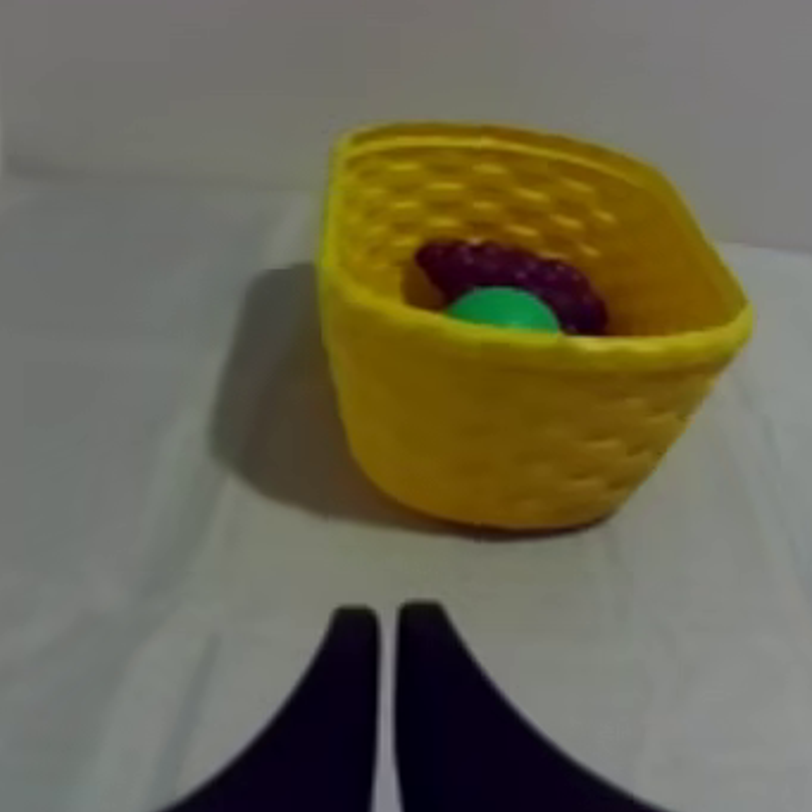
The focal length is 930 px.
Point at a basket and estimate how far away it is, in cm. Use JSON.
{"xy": [513, 427], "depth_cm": 34.7}
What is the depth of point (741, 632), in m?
0.350
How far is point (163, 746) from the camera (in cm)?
30.5
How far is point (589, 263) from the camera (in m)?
0.519
